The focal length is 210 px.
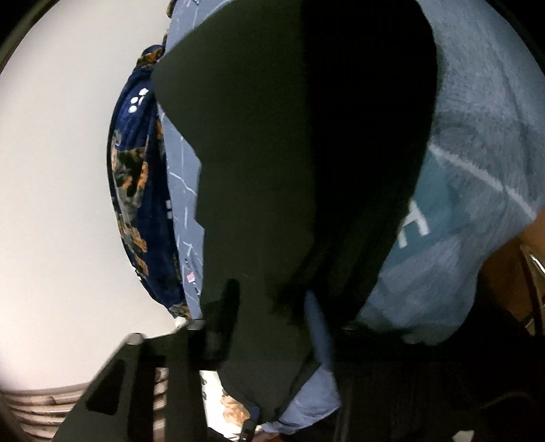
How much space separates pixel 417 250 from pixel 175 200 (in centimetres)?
41.2

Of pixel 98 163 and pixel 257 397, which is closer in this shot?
pixel 257 397

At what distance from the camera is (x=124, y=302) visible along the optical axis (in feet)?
2.253

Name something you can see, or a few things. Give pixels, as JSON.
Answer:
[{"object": "pants", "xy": [290, 153]}]

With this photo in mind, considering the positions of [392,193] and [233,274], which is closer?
[392,193]

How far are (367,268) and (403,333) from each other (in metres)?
0.036

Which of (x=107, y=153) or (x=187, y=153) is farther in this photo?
(x=107, y=153)

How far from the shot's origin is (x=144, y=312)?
773 millimetres

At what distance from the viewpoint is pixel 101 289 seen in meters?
0.597

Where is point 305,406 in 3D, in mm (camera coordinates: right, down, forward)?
(36, 187, 164)

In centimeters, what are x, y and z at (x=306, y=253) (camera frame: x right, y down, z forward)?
(1.8, 1.1, 10.9)

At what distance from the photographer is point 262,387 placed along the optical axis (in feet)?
0.798

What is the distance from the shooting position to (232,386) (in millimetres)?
363

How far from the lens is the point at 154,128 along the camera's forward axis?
0.371m

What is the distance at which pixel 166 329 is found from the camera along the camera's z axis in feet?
2.926

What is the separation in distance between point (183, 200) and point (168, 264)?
26.9 centimetres

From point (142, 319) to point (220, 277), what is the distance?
84.7cm

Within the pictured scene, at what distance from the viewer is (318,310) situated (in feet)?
0.287
